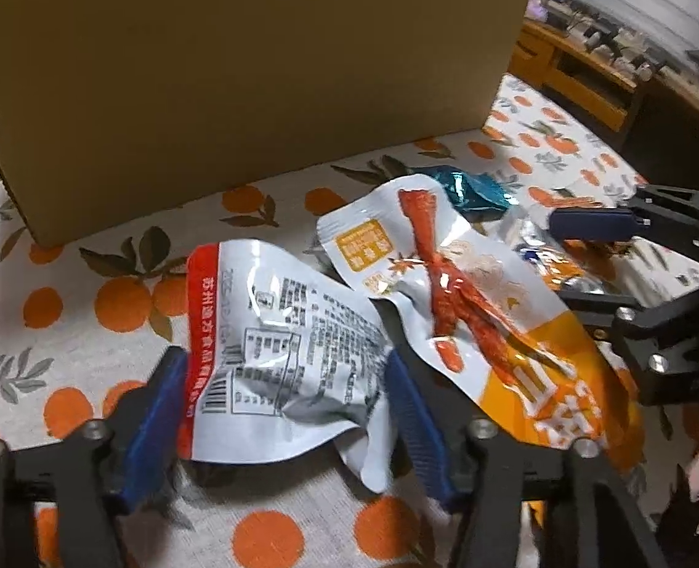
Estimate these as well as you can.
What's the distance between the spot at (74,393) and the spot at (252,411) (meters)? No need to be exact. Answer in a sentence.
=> Taking depth into account, the spot at (74,393) and the spot at (252,411) are 0.07 m apart.
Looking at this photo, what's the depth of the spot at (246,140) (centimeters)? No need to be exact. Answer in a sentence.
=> Along the camera's viewing axis, the spot at (246,140) is 16 cm out.
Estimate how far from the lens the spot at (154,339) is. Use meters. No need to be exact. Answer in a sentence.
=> The spot at (154,339) appears at a camera distance of 0.12 m.
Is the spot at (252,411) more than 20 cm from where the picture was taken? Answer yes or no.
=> No
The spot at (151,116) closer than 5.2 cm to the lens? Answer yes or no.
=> No
